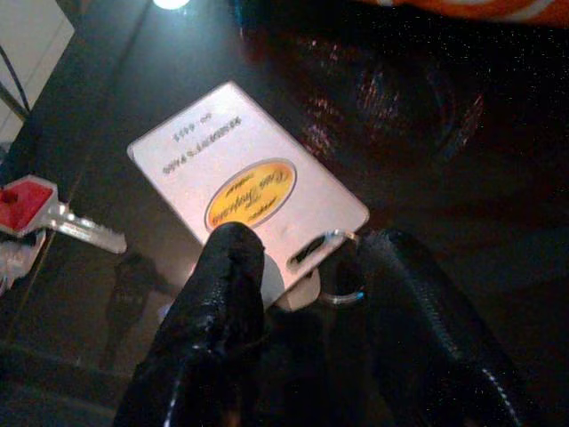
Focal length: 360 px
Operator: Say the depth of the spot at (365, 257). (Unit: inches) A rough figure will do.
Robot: 4
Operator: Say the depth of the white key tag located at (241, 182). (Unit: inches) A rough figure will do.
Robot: 6
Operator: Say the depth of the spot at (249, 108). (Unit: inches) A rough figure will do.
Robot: 7
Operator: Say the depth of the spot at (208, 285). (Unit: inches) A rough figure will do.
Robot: 3
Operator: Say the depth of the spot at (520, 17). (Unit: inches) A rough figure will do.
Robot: 6
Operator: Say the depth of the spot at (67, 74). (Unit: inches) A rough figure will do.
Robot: 9
